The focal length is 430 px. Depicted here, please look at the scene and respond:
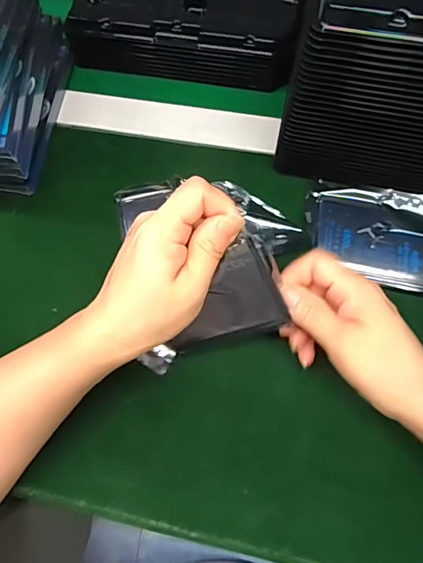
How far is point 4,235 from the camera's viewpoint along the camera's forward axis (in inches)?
14.42

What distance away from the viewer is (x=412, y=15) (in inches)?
8.55

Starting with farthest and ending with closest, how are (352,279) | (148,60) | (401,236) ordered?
1. (148,60)
2. (401,236)
3. (352,279)

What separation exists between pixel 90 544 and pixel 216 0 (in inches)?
23.91

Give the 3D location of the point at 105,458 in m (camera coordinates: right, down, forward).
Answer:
(-0.076, 0.124, 0.319)

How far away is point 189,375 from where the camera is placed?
33.0 centimetres

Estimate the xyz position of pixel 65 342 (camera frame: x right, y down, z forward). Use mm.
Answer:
(-90, 37, 268)

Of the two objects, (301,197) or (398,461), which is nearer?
(398,461)

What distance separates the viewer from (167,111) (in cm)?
41.0

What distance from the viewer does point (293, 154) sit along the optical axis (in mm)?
350

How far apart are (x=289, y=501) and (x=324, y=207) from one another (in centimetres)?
21.9

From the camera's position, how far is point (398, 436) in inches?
11.79

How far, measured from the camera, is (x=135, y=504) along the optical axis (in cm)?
31.0

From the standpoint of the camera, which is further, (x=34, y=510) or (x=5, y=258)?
(x=34, y=510)

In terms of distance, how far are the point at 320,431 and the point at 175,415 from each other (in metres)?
0.102

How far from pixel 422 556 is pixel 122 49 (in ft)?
1.497

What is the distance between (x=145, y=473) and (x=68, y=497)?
5.4 centimetres

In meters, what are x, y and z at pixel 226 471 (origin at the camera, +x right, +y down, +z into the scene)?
(0.010, 0.128, 0.313)

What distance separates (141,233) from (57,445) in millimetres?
182

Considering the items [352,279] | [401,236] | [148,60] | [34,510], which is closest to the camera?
[352,279]

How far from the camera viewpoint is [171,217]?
0.241 metres

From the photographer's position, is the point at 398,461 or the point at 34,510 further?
the point at 34,510

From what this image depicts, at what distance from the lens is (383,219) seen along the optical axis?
14.13 inches
